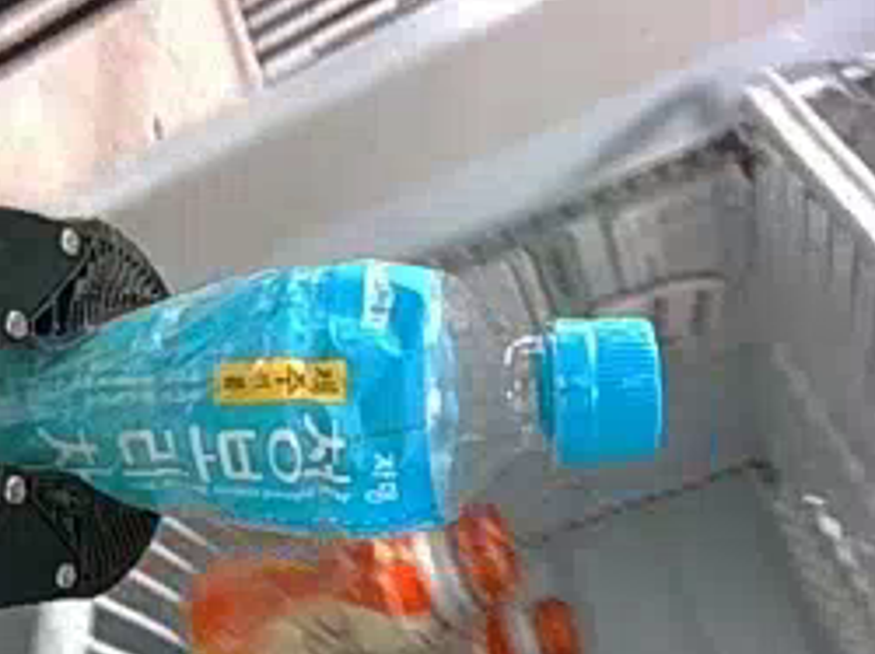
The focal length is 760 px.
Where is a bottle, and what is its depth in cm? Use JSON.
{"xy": [323, 624], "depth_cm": 28.3}
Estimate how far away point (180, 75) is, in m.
2.29
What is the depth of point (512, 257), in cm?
34.8
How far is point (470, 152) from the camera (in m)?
0.31
